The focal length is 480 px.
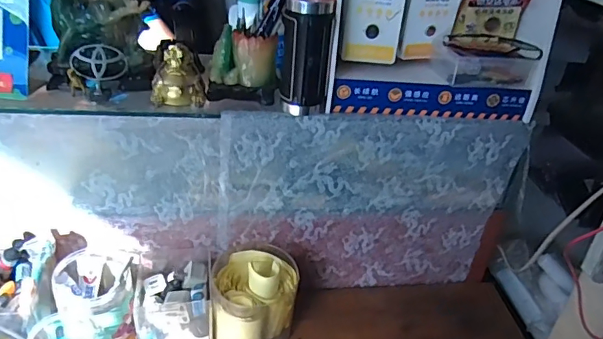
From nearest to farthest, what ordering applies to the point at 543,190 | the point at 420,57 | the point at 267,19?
the point at 267,19 → the point at 420,57 → the point at 543,190

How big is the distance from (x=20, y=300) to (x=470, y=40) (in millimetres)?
736

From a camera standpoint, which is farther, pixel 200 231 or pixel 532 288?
pixel 532 288

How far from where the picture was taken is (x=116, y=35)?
26.49 inches

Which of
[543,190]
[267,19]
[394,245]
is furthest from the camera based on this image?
[543,190]

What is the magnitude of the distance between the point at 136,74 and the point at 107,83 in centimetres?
4.2

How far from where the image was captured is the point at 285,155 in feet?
2.281

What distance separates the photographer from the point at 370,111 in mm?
696

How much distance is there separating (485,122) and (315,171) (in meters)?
0.266

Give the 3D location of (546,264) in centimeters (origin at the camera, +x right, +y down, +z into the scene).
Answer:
(41.7, 16.1, 80.7)

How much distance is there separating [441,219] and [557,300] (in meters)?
0.229

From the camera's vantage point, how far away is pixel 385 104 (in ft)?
2.272

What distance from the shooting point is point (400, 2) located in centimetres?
66.6

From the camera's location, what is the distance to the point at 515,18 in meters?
0.731

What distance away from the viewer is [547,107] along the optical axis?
4.688 ft

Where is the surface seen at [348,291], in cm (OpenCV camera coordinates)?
(8.3, 21.3, 84.2)

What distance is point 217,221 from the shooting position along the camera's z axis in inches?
28.91

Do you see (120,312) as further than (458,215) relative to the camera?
No

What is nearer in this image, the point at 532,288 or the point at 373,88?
the point at 373,88

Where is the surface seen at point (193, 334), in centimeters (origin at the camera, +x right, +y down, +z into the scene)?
(-15.7, 24.1, 71.1)

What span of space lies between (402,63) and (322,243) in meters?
0.313

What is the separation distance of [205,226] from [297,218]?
140 mm

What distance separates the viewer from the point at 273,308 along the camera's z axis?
0.697 m
